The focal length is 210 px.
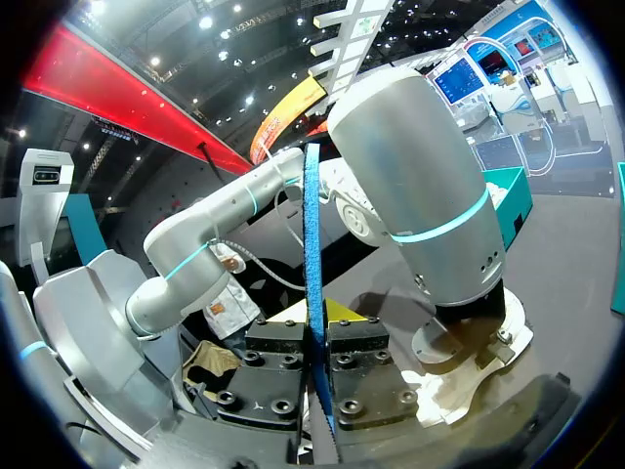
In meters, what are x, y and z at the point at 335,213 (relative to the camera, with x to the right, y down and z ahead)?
(0.242, -0.148, 2.704)

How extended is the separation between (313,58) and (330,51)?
648 millimetres

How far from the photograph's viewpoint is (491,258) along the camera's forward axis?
4.47 inches

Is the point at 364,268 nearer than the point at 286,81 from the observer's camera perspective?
Yes

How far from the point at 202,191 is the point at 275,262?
455.9cm

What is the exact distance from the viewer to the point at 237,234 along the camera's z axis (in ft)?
8.591

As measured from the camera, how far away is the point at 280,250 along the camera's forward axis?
8.690ft

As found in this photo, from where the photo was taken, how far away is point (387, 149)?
0.388 feet

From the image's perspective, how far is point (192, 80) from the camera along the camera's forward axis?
11.643ft

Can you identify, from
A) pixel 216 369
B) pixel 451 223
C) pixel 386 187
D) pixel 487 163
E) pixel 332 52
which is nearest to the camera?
pixel 451 223

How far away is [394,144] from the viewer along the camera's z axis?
0.114 m

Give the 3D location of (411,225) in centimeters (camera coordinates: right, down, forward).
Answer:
(6.5, 0.0, 13.3)

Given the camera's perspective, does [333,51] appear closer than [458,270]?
No

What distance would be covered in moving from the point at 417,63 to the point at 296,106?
16.700 ft

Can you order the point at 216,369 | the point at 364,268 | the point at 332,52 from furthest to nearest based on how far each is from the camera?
the point at 332,52 → the point at 216,369 → the point at 364,268

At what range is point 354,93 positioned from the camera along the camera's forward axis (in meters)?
0.118

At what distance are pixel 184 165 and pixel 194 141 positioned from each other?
97.4 centimetres

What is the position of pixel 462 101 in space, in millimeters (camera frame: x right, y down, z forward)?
(4826, -4100, 4674)

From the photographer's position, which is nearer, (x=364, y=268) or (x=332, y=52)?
(x=364, y=268)

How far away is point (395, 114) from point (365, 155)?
3.6cm

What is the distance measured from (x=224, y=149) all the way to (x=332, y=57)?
15.620 feet

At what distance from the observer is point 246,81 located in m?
4.634

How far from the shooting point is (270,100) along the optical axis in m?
5.720
